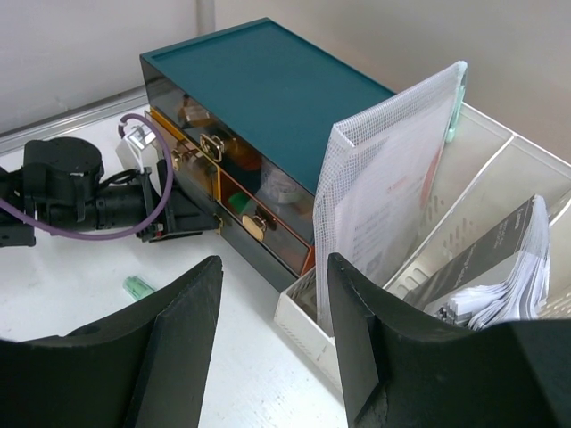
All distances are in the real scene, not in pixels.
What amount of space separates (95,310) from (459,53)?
597 mm

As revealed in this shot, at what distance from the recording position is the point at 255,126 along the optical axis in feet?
1.311

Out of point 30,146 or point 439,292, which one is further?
point 439,292

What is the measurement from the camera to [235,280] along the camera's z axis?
531mm

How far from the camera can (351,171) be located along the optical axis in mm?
310

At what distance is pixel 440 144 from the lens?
0.421m

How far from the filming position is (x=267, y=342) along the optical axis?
48.0cm

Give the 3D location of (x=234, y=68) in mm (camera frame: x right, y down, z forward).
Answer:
(-71, -198, 468)

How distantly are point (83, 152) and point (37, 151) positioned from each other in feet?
0.134

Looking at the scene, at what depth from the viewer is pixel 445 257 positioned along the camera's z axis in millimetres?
485

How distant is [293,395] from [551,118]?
0.463 metres

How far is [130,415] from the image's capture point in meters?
0.066

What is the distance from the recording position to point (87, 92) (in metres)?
0.787

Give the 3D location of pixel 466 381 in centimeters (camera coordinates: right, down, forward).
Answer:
(2.1, 1.9, 4.0)

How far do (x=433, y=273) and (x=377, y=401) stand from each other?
48.1 centimetres

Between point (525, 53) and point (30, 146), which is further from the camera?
point (525, 53)

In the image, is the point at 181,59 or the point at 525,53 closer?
the point at 525,53
